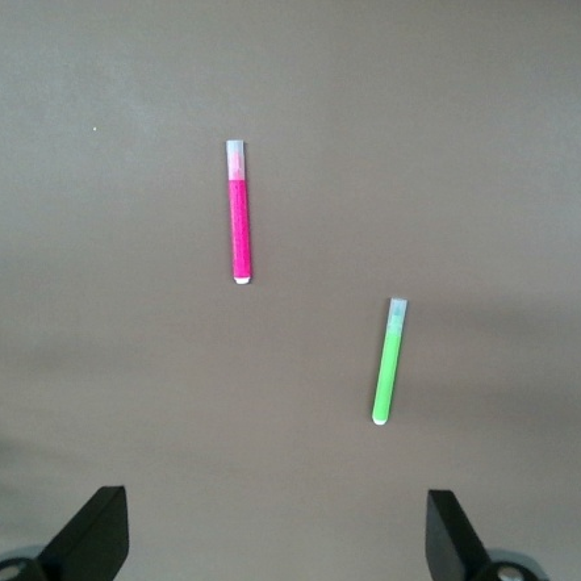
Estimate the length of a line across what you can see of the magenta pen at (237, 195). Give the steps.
True size ≈ 13.1 cm
Edges: (235, 141), (242, 283)
Apparent size = √((242 - 235)² + (283 - 141)²) = 142 px
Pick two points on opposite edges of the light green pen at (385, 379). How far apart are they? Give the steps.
True size ≈ 13.2 cm
Edges: (378, 423), (399, 299)
Apparent size = √((399 - 378)² + (423 - 299)²) = 126 px
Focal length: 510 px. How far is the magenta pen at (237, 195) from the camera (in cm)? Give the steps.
Distance from the camera = focal length × true size / apparent size = 510 × 13.1 / 142 = 47.0 cm
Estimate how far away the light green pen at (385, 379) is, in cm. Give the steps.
Distance from the camera = focal length × true size / apparent size = 510 × 13.2 / 126 = 53.4 cm
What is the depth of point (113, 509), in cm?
14.0
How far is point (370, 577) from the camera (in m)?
0.583
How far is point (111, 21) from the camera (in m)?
0.450
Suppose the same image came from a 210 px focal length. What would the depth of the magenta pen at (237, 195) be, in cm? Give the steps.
Distance from the camera = focal length × true size / apparent size = 210 × 13.1 / 142 = 19.4 cm
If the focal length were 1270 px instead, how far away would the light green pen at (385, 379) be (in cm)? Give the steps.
Distance from the camera = focal length × true size / apparent size = 1270 × 13.2 / 126 = 133.0 cm
